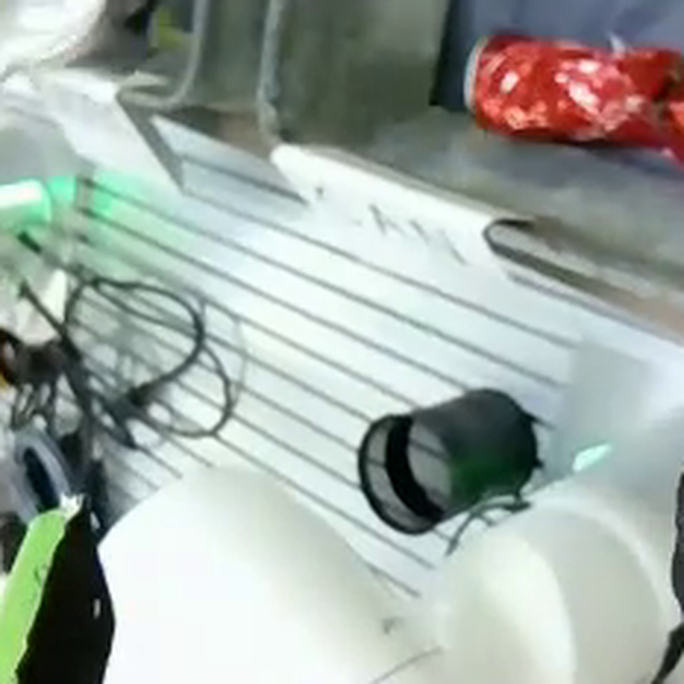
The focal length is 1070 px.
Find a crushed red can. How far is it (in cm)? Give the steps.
Position in the image: (644, 98)
Edge pixels: (603, 142), (621, 50)
Size in pixels = sqrt((621 - 603)**2 + (142 - 50)**2) = 94 px
Physical size ~ 4.3 cm
Distance from the camera = focal length * physical size / size in pixels = 1070 * 4.3 / 94 = 48.9 cm
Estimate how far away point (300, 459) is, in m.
0.885
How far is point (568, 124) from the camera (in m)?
0.485
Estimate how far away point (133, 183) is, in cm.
99.9
